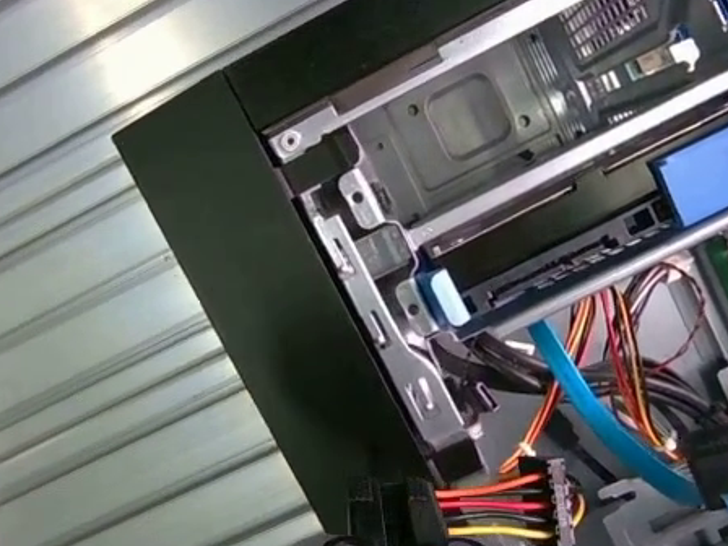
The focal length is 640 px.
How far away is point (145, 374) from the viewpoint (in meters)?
0.359

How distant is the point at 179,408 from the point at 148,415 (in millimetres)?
18

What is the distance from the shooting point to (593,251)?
0.187 meters

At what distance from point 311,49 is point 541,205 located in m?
0.078

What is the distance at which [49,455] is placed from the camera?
0.367m

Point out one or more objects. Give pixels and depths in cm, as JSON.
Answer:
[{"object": "disk", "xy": [567, 255], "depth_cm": 18.8}]

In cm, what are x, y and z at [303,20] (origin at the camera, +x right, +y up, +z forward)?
(-3.2, 13.2, 33.1)

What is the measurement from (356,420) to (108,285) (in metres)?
0.227

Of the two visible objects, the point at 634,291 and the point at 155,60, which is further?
the point at 155,60

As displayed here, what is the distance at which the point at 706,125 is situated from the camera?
0.590ft

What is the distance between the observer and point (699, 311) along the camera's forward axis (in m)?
0.333

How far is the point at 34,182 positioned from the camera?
1.140 ft

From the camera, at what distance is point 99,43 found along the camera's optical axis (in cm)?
33.6

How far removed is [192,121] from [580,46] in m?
0.203

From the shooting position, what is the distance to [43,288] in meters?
0.355

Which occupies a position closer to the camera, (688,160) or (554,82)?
(688,160)

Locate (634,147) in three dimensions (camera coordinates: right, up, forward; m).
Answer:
(0.077, 0.036, 0.182)

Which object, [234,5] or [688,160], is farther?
[234,5]
